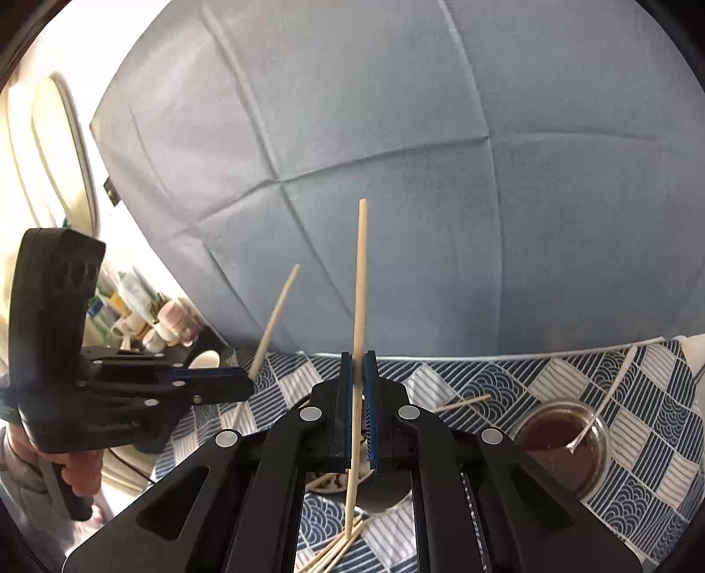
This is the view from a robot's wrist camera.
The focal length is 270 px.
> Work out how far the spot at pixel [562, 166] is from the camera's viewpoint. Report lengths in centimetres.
16.0 centimetres
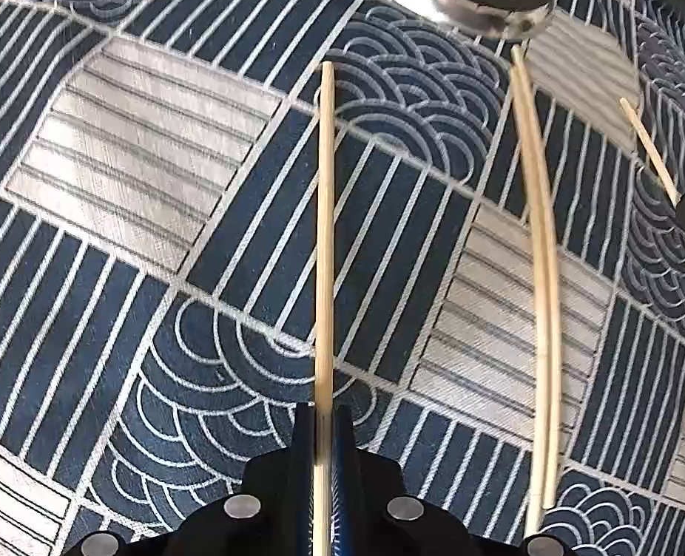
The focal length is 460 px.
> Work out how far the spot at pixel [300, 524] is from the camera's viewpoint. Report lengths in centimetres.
7.4 centimetres
